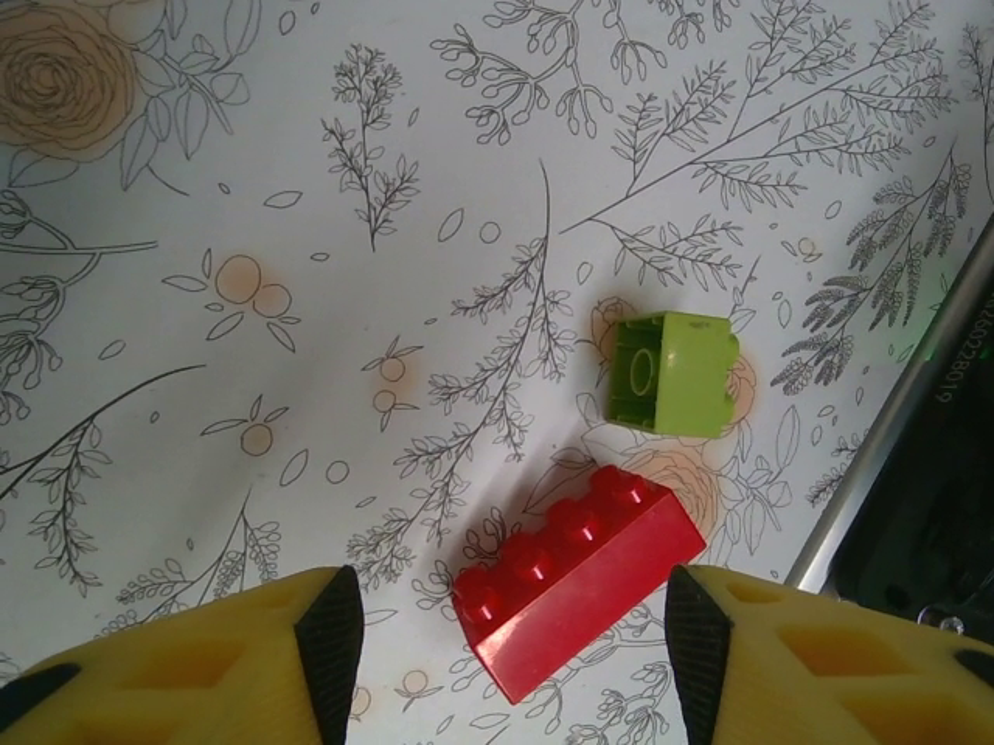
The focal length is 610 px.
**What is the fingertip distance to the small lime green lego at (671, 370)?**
8.1 cm.

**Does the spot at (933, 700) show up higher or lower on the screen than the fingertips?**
Lower.

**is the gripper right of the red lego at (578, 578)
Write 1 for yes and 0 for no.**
0

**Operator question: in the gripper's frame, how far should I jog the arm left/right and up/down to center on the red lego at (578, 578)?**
1.7 cm to the right and 3.9 cm down.

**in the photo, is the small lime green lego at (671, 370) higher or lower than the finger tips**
Higher.

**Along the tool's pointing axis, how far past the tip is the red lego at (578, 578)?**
4.3 cm.

